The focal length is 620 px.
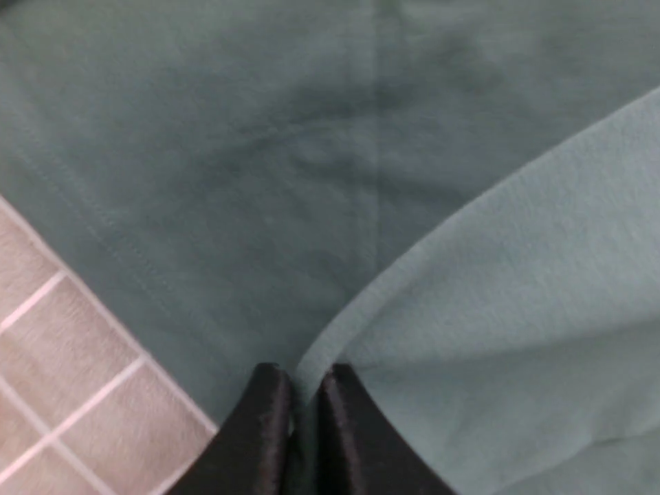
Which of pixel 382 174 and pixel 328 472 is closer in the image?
pixel 328 472

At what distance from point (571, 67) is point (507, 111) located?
0.070 feet

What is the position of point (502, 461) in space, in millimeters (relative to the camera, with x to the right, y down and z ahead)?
(54, 67, 198)

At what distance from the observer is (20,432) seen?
0.703 ft

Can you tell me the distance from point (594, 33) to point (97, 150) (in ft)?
0.506

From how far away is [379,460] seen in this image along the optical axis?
3.23 inches

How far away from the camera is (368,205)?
19.8 cm

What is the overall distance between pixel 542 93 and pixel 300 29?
0.074m

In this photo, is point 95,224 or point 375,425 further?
point 95,224

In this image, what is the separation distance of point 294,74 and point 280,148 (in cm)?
2.3

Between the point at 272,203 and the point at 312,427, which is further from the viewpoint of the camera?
the point at 272,203

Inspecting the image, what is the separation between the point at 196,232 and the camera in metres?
0.200

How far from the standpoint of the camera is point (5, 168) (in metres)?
0.199

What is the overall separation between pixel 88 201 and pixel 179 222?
31 millimetres

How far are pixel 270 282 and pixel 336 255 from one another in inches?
0.92

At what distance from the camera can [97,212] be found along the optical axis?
0.654ft

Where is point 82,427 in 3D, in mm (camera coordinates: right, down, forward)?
(-87, 63, 212)

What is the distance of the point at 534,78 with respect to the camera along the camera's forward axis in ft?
0.619

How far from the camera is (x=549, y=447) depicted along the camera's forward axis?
20.0 centimetres

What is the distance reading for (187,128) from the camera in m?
0.194

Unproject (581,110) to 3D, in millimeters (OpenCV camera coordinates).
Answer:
(74, -41, 191)
